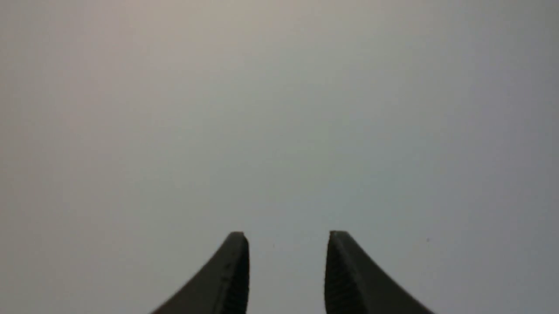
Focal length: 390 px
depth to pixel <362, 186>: 367 millimetres.
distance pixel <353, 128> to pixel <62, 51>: 287 millimetres.
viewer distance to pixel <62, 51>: 379 millimetres.
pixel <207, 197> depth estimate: 367 millimetres.
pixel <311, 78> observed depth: 377 millimetres.
